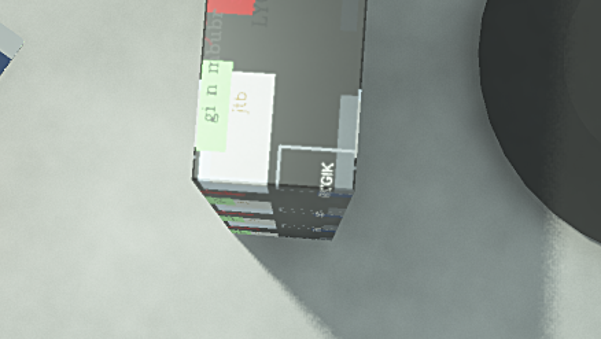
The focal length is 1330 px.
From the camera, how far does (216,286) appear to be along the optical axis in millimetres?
736

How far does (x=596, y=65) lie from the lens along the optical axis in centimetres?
74.6

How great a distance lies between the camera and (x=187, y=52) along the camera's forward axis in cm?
75.1

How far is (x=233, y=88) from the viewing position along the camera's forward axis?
45.5 cm

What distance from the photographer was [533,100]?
2.417 ft

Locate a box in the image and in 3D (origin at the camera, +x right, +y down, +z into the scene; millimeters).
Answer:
(284,33), at (-6, -46, 458)

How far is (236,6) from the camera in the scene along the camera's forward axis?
0.459 metres

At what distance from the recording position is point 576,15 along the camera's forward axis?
29.49 inches

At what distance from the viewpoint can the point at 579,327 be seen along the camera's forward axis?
73.4 cm
